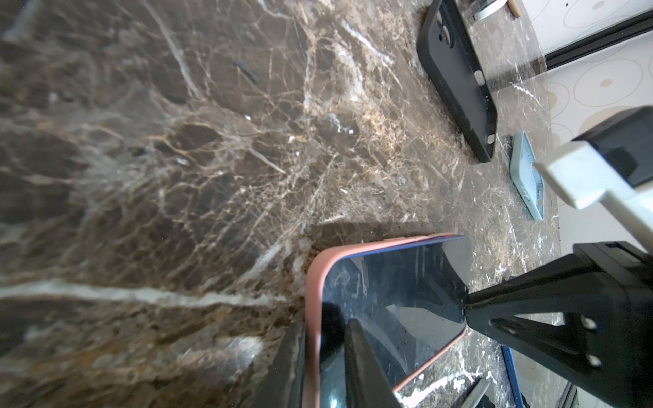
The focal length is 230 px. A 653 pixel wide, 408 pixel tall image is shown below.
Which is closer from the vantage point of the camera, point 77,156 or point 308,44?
point 77,156

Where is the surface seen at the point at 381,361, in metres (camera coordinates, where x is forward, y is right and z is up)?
(0.113, 0.028, -0.073)

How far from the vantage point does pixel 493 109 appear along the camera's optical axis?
0.266m

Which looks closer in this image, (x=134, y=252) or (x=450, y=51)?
(x=134, y=252)

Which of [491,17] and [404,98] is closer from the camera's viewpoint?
[404,98]

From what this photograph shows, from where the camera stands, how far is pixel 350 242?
0.401ft

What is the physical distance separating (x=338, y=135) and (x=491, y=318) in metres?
0.160

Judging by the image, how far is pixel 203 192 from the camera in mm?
81

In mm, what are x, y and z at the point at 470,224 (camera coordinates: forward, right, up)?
(221, 142, -19)

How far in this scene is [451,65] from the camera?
0.210 m

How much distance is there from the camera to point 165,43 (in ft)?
0.251

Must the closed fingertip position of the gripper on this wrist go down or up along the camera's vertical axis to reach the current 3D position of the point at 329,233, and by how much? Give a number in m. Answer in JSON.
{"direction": "up", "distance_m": 0.037}

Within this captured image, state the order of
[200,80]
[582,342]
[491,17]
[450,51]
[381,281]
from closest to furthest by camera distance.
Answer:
[200,80] < [381,281] < [582,342] < [450,51] < [491,17]

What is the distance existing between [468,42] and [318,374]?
0.285 m

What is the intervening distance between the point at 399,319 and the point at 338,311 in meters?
0.044

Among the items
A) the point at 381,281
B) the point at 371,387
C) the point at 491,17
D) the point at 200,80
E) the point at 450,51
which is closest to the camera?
the point at 371,387

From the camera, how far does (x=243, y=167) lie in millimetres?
90

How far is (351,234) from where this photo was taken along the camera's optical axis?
123 millimetres

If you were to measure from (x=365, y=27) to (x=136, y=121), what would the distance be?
0.135 m

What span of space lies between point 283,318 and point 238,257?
3.2 centimetres

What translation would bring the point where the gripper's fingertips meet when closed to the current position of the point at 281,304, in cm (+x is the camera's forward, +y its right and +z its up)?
(0.1, -1.7, 1.1)

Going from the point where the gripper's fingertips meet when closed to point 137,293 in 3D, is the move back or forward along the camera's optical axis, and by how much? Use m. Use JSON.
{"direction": "back", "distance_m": 0.026}

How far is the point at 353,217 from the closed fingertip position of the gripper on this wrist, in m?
0.056

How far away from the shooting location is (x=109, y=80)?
67 millimetres

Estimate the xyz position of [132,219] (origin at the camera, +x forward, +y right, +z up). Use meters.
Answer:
(0.068, -0.057, -0.004)

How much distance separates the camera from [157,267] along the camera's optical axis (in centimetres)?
7.1

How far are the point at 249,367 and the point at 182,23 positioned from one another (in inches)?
4.67
